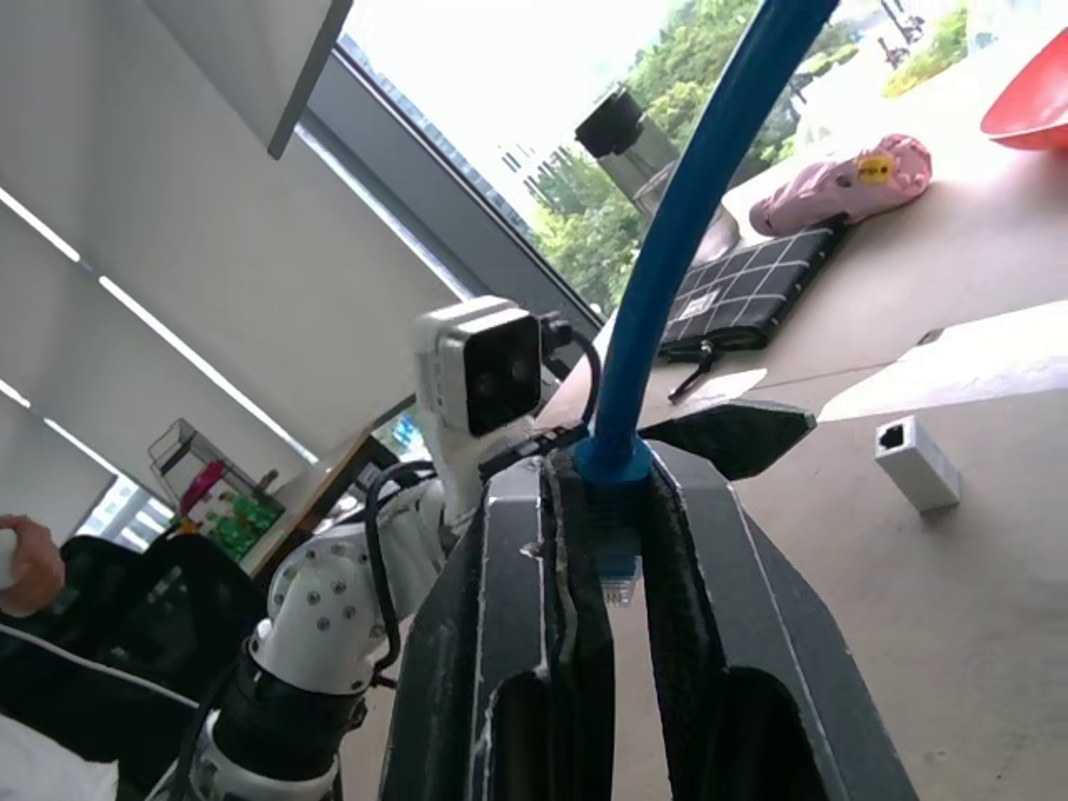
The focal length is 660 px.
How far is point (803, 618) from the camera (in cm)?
6.3
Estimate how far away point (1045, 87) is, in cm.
38.2
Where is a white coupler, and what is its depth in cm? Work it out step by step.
Position in the image: (918, 463)
Opposite edges: (883, 425), (950, 506)
Size in the image = √((950 − 883)² + (506 − 425)²) = 105 px
Actual size ≈ 4.0 cm
Depth = focal length × actual size ÷ size in the image = 660 × 4.0 ÷ 105 = 25.1 cm
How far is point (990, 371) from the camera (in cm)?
29.2
